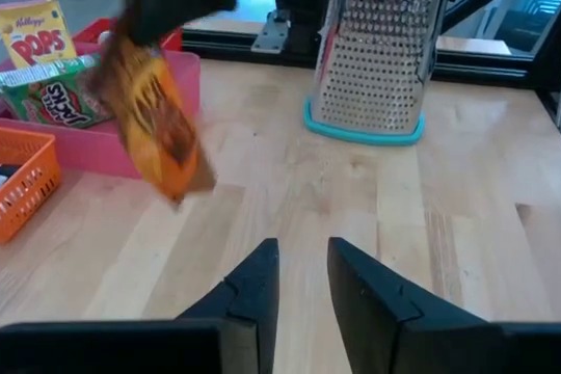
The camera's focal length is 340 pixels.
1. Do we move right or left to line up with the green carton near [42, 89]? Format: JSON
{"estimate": "left"}
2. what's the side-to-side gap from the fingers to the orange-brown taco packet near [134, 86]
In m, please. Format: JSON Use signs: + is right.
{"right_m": -0.081}
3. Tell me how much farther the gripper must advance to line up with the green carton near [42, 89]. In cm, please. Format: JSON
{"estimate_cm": 30.1}
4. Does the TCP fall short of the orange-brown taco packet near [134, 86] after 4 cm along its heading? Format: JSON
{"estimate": true}
